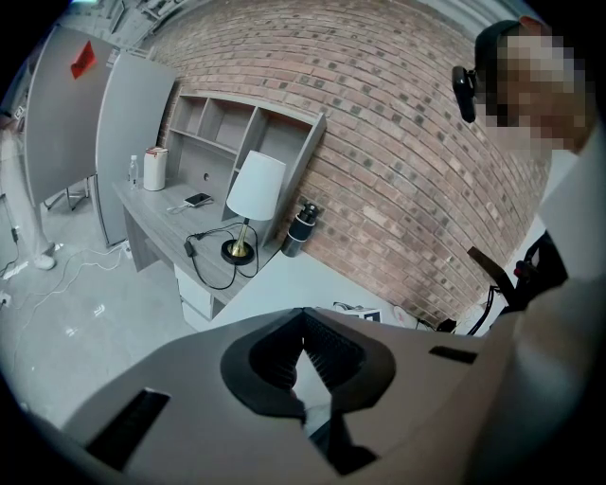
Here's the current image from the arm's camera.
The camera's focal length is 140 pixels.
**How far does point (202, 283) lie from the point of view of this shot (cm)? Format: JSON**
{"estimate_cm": 37.7}

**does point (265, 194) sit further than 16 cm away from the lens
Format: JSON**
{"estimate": true}

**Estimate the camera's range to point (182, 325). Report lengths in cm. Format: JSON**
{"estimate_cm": 68.6}

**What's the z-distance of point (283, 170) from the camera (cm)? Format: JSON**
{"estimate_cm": 40.3}

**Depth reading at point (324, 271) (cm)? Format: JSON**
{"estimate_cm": 69.4}

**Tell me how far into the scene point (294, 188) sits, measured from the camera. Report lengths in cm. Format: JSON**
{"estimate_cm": 62.2}

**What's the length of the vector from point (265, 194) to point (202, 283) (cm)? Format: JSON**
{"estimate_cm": 33.2}

